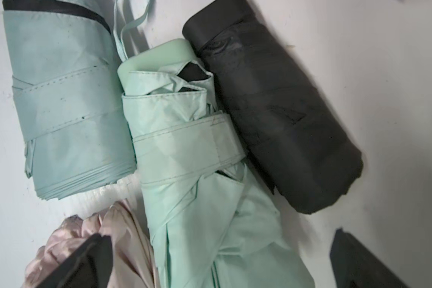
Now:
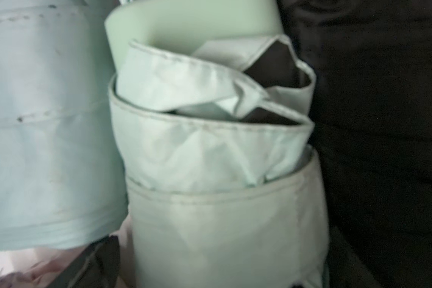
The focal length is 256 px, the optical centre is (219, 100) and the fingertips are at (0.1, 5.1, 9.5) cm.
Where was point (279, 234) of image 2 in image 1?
[205, 144]
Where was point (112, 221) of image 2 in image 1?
[130, 167]
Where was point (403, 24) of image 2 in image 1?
[247, 46]
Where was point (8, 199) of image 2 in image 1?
[78, 158]
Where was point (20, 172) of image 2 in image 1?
[83, 143]
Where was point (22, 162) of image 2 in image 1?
[84, 138]
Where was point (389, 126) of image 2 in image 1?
[252, 90]
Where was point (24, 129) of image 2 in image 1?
[85, 122]
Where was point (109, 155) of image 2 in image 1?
[124, 132]
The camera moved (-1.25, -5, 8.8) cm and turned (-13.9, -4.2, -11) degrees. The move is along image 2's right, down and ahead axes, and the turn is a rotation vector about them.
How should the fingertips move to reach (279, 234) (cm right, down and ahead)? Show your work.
In image 1: (205, 144)
Lens distortion: small
Without the rotation = (205, 144) rotated by (13.9, 4.2, 11) degrees = (222, 80)
Disparity in y = 80 - 234 = -154 px
Pixels from centre = 80 - 100 = -20 px
Depth = (focal length * move down - pixels from centre * move ahead) / disparity = (256 * (-5) - (-20) * 8.8) / (-154) = (-1280 - (-176)) / (-154) = -1104 / (-154) = 7.2 cm
Right of the camera ≈ 1.7 cm
Down from the camera ≈ 3.5 cm
Offset = (right, down, depth) - fingertips = (1.7, 3.5, 7.2) - (0.1, 5.1, 9.5) = (1.6, -1.6, -2.3) cm
Between the fingers? no
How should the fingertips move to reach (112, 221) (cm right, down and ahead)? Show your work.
In image 1: (130, 167)
Lens distortion: small
Without the rotation = (130, 167) rotated by (13.9, 4.2, 11) degrees = (148, 88)
Disparity in y = 88 - 221 = -133 px
Pixels from centre = 88 - 100 = -12 px
Depth = (focal length * move down - pixels from centre * move ahead) / disparity = (256 * (-5) - (-12) * 8.8) / (-133) = (-1280 - (-105.6)) / (-133) = -1174.4 / (-133) = 8.8 cm
Right of the camera ≈ -3.7 cm
Down from the camera ≈ 3.9 cm
Offset = (right, down, depth) - fingertips = (-3.7, 3.9, 8.8) - (0.1, 5.1, 9.5) = (-3.8, -1.2, -0.7) cm
Between the fingers? maybe
